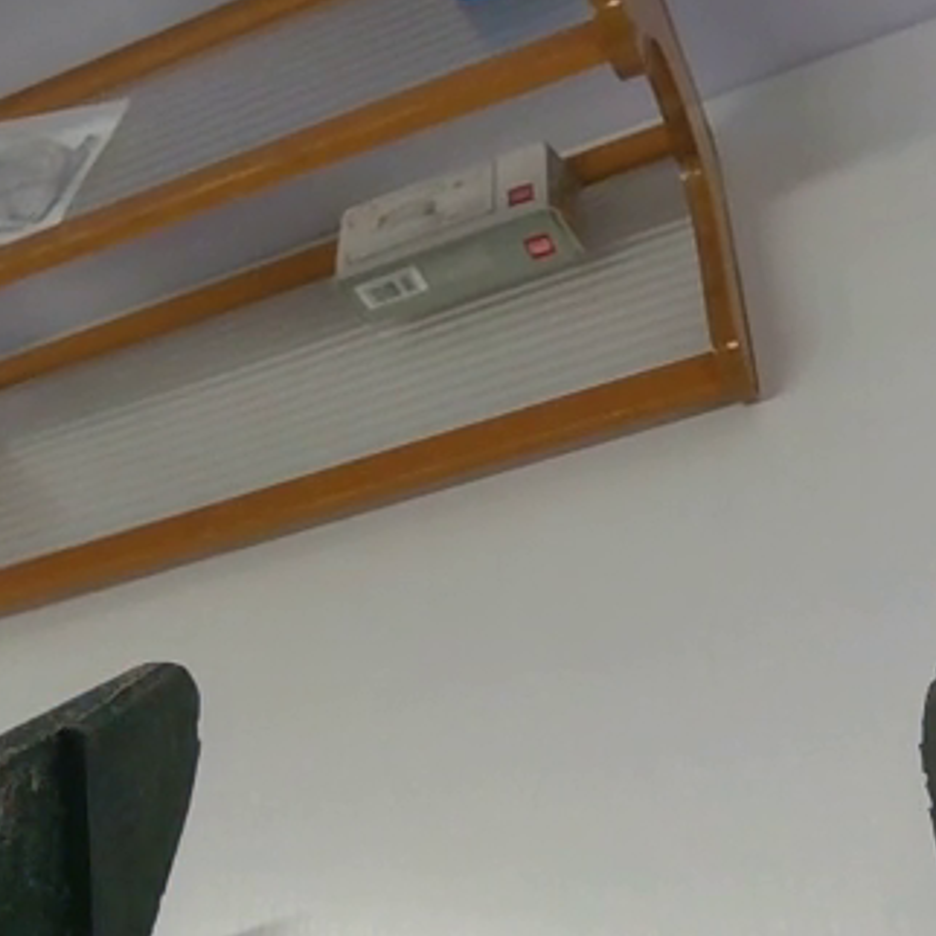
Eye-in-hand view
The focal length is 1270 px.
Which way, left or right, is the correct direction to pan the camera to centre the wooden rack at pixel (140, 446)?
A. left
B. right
A. left

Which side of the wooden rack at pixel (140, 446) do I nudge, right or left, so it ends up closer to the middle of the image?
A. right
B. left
B. left

